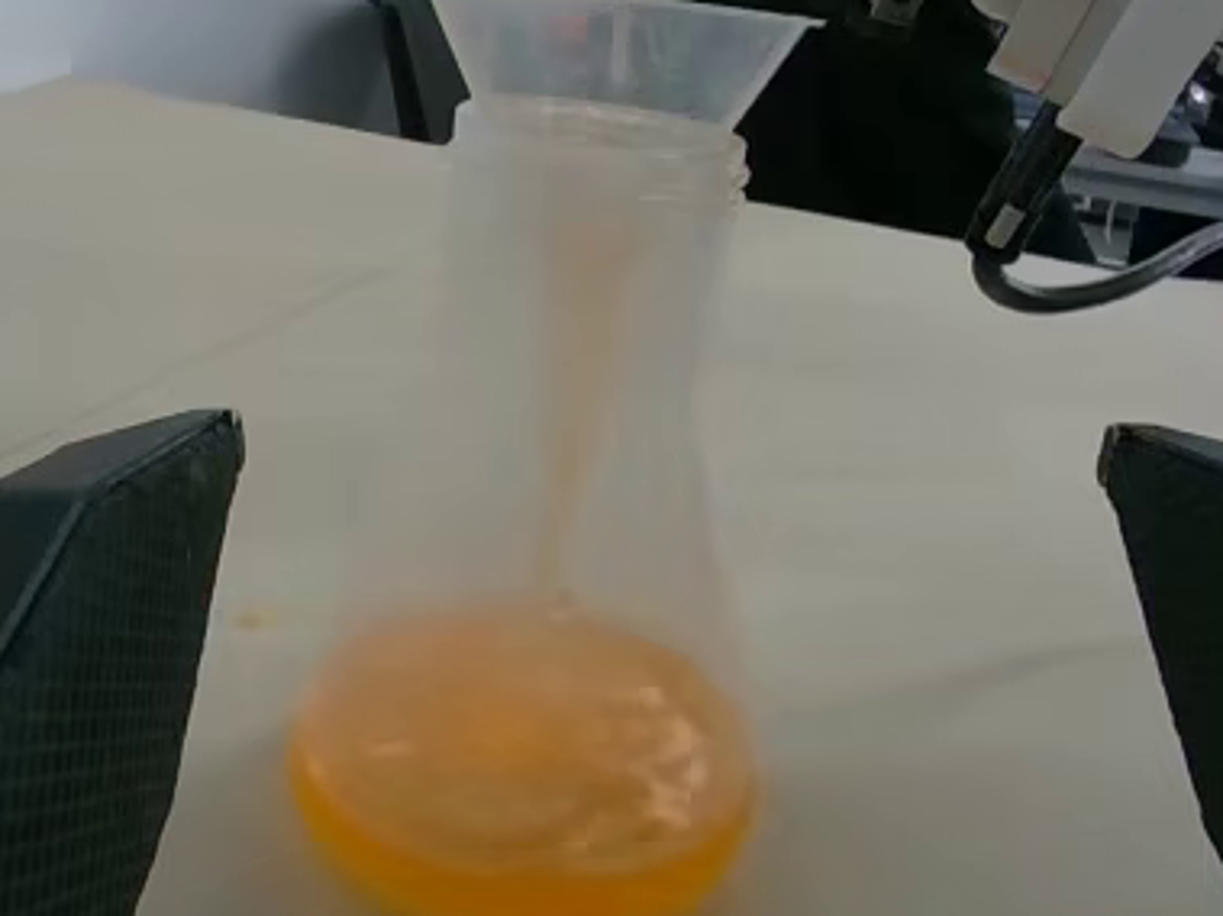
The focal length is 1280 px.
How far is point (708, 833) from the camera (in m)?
0.232
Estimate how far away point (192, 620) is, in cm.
8.9
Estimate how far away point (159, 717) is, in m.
0.081
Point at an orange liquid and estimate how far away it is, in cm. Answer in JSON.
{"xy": [598, 830], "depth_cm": 23.1}
